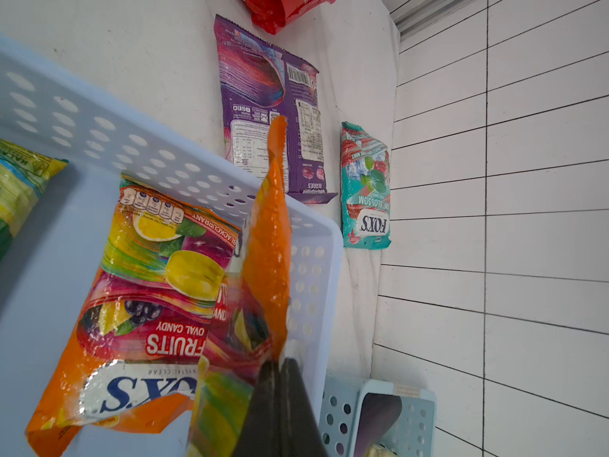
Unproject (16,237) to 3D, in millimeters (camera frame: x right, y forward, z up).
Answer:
(-165, 130, -5)

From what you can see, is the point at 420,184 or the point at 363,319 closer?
the point at 363,319

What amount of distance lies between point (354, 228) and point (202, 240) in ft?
0.733

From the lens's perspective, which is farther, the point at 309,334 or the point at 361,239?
the point at 361,239

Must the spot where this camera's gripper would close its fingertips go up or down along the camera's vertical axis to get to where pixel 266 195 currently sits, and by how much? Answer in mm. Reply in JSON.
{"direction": "up", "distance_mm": 62}

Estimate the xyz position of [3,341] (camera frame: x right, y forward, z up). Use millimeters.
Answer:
(-166, 124, -58)

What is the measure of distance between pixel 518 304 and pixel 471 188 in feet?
0.552

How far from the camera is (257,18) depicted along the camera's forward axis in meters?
0.262

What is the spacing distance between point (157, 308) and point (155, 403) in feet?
0.175

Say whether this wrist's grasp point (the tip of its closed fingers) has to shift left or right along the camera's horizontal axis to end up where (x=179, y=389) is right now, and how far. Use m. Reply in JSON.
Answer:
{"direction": "left", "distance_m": 0.073}

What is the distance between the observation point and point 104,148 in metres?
0.134

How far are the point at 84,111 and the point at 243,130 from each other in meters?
0.142

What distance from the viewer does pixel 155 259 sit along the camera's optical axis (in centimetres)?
16.1

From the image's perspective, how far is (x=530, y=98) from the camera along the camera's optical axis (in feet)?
1.353

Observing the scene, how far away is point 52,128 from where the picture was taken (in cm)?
12.0

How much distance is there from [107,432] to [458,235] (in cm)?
47.2

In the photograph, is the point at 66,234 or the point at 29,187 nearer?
the point at 29,187

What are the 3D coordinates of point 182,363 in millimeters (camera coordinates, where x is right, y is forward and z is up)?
(-81, 162, -83)

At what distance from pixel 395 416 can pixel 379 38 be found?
57.7 cm

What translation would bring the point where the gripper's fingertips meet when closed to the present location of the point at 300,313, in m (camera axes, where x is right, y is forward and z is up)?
(0.004, 0.124, -0.017)

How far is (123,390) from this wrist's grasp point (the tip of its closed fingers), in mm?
112

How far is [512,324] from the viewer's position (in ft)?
1.177

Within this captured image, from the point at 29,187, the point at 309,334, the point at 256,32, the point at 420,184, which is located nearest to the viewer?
the point at 29,187

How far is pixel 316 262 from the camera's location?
222 millimetres

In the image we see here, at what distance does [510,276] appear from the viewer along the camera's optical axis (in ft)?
1.223

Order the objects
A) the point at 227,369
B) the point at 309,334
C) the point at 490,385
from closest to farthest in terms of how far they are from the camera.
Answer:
the point at 227,369 < the point at 309,334 < the point at 490,385

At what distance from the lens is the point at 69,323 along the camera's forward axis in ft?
0.476
